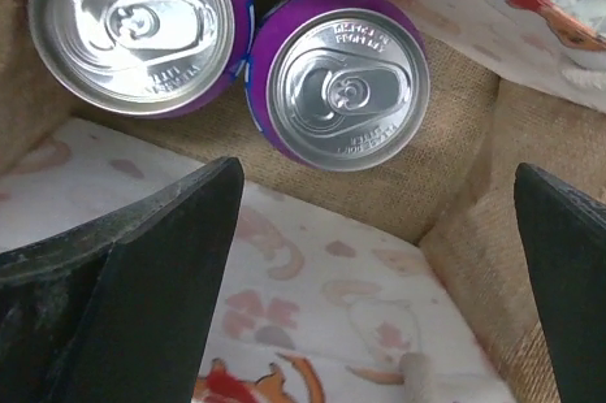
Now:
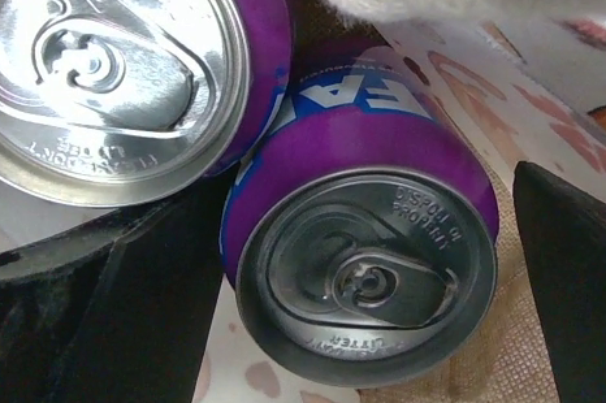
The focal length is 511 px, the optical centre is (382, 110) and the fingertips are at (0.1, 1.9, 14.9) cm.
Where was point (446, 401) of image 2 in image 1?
[471, 206]
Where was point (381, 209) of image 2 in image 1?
[332, 44]
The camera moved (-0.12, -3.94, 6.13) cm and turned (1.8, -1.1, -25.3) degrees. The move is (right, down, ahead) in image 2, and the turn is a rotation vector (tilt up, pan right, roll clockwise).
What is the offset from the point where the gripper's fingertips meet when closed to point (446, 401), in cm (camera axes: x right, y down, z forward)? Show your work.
Match in image 1: (471, 206)
Lens distortion: small
With the camera's turn undone = (471, 206) rotated by (-1.8, 1.1, 25.3) degrees = (428, 254)
Parallax in y = 254 - 401 = -147 px
Pixels from centre = 254 - 110 = 144 px
Depth = (focal length * move down - pixels from centre * move ahead) / parallax = (511 * (-3.94) - 144 * 6.13) / (-147) = (-2013.34 - 882.72) / (-147) = -2896.06 / (-147) = 19.7 cm
Right of the camera ≈ 2.5 cm
Down from the camera ≈ 11.4 cm
From the fingertips = (right, down, depth) - fingertips = (2.5, 11.4, 19.7) - (0.1, 1.9, 14.9) = (2.4, 9.5, 4.8) cm
Would the fingertips close on that exact spot? no
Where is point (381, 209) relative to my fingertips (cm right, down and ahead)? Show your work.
Match in image 1: (332, 44)
Lens distortion: small
With the camera's turn undone = (332, 44) rotated by (-1.8, 1.1, 25.3) degrees = (371, 47)
Parallax in y = 47 - 209 = -162 px
Pixels from centre = 47 - 110 = -63 px
Depth = (focal length * move down - pixels from centre * move ahead) / parallax = (511 * (-3.94) - (-63) * 6.13) / (-162) = (-2013.34 - (-386.19)) / (-162) = -1627.15 / (-162) = 10.0 cm
Right of the camera = (x - centre x) * depth / focal length = (381 - 382) * 10.0 / 511 = 0.0 cm
Down from the camera = (y - centre y) * depth / focal length = (209 - 110) * 10.0 / 511 = 1.9 cm
From the fingertips = (right, down, depth) - fingertips = (0.0, 1.9, 10.0) - (0.1, 1.9, 14.9) = (-0.1, 0.0, -4.9) cm
Would the fingertips close on that exact spot? no
